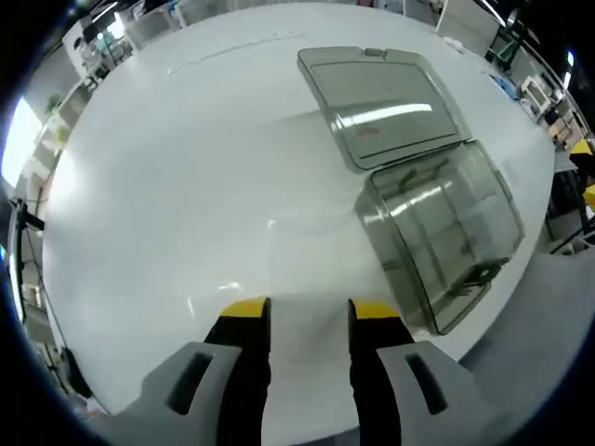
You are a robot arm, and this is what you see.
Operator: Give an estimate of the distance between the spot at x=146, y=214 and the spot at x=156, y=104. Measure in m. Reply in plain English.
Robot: Straight-line distance, the spot at x=146, y=214 to the spot at x=156, y=104: 0.203 meters.
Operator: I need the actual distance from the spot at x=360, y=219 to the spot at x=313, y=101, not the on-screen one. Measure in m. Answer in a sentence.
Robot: The actual distance between the spot at x=360, y=219 and the spot at x=313, y=101 is close to 0.147 meters.
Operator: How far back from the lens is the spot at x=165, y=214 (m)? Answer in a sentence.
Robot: Along the camera's viewing axis, the spot at x=165, y=214 is 0.153 meters out.
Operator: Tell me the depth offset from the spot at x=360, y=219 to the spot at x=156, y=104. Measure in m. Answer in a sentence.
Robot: Along the depth axis, the spot at x=156, y=104 lies beyond the spot at x=360, y=219 by 0.056 meters.
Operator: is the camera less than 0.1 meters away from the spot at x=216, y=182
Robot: No
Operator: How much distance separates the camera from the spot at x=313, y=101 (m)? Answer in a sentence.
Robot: The estimated depth of the spot at x=313, y=101 from the camera is 0.203 meters.
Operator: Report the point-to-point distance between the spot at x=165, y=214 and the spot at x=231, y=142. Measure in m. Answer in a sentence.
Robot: Measured in 3D, the distance from the spot at x=165, y=214 to the spot at x=231, y=142 is 0.096 meters.
